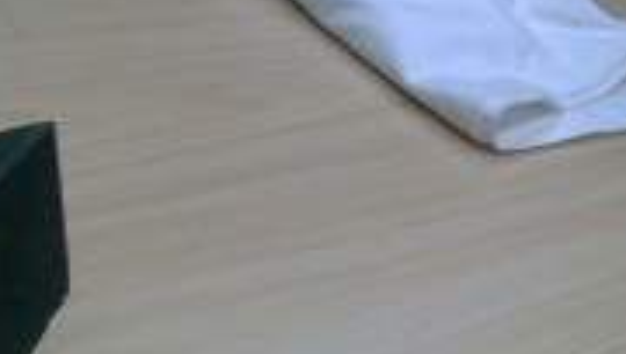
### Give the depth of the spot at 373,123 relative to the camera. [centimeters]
Depth: 29.6 centimeters.

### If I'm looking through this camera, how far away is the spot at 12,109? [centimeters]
Estimated at 27.5 centimeters.

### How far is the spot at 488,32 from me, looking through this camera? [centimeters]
Somewhere near 35.1 centimeters.

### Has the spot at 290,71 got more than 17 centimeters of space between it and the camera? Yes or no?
Yes

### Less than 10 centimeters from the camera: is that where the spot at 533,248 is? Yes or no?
No

